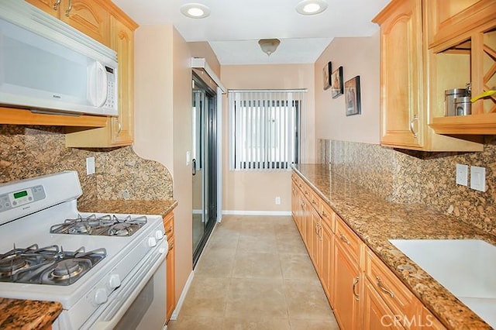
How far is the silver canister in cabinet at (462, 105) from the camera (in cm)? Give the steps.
Edge pixels: (463, 96), (463, 115)
Real size ≈ 8.6 cm
Size in the image = 115 - 96 = 19 px
Focal length ≈ 280 px
Depth = focal length × real size / size in the image = 280 × 8.6 / 19 = 126.7 cm
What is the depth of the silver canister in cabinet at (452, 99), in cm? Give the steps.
Edge pixels: (454, 88), (454, 115)
Real size ≈ 13.2 cm
Size in the image = 115 - 88 = 27 px
Depth = focal length × real size / size in the image = 280 × 13.2 / 27 = 136.9 cm
